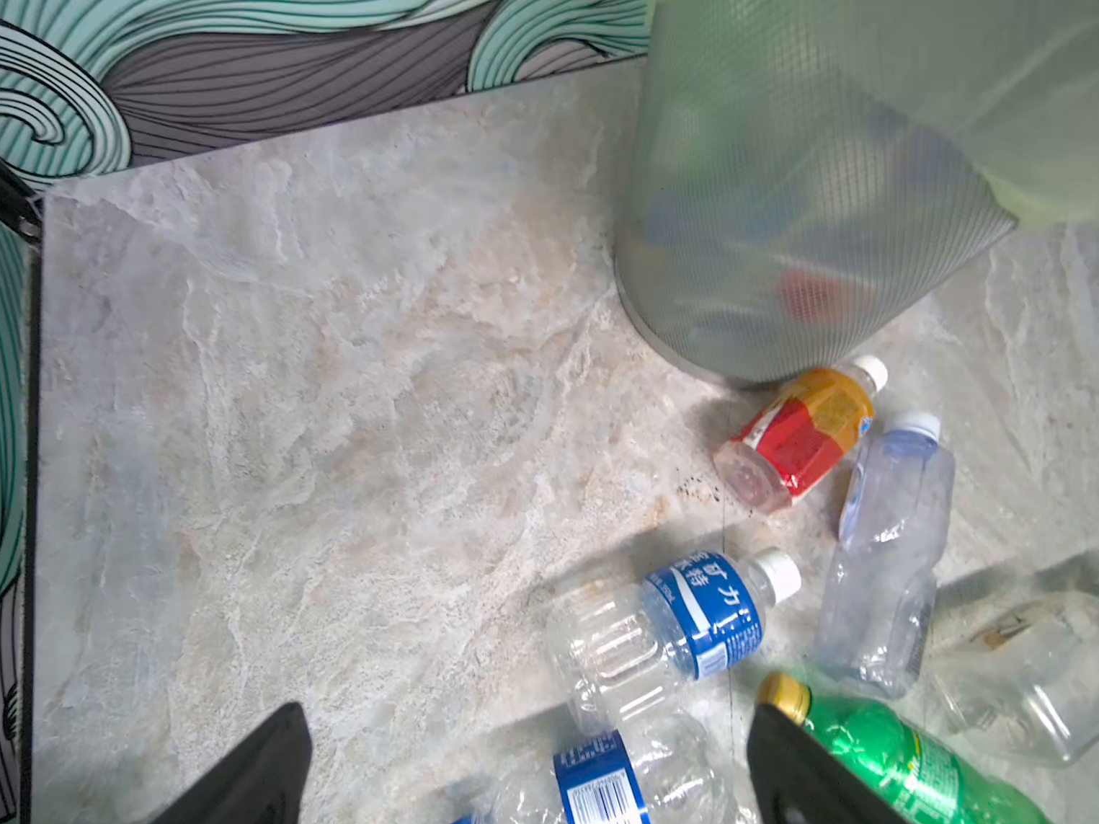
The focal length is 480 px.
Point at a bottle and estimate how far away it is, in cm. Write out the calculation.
Position in the image: (896, 515)
Edge pixels: (861, 682), (918, 412)
Apparent span = √((918 - 861)² + (682 - 412)²) = 276 px
Physical span ≈ 18.4 cm
Distance from the camera = focal length × physical span / apparent span = 480 × 18.4 / 276 = 32.0 cm
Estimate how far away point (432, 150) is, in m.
0.46
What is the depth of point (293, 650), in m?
0.32
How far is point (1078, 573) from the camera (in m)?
0.35
